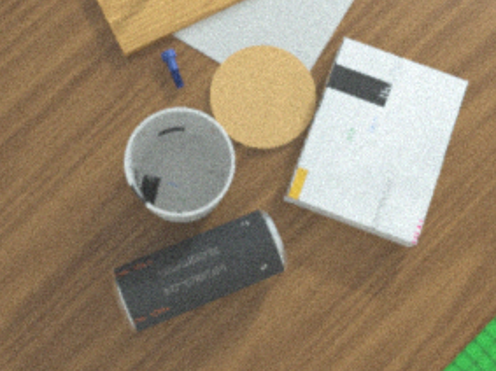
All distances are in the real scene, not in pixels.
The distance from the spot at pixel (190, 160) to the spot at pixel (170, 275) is 108 millimetres.
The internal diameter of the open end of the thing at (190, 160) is 78 millimetres.
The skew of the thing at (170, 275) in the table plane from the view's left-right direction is 23°.
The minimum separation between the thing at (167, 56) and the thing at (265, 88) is 22 millimetres.
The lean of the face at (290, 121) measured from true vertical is 90°.
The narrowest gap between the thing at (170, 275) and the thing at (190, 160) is 12 millimetres.
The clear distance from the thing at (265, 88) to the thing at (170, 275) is 57 millimetres.
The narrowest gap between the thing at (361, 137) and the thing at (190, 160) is 49 millimetres.
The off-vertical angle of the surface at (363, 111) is 90°.
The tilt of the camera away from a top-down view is 9°.
